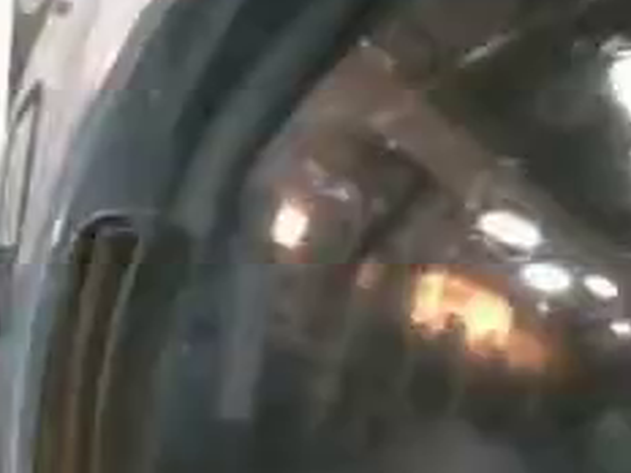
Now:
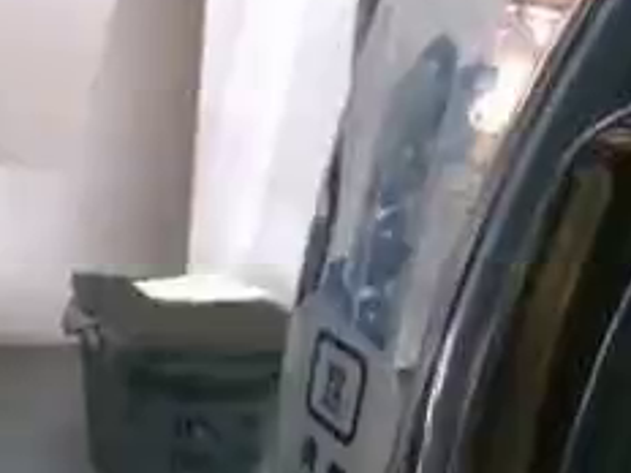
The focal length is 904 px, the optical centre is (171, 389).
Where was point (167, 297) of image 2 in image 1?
out of view
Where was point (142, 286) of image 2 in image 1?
out of view
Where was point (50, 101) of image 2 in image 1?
out of view
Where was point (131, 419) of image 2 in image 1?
out of view
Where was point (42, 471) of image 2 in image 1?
out of view
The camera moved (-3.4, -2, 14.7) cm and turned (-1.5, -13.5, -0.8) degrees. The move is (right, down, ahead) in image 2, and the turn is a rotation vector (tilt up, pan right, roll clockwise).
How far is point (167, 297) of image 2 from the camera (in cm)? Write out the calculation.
In image 1: out of view, so can't triangulate
Estimated depth ≈ 155.9 cm
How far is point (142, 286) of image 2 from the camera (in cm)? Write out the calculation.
In image 1: out of view, so can't triangulate
Estimated depth ≈ 163.4 cm
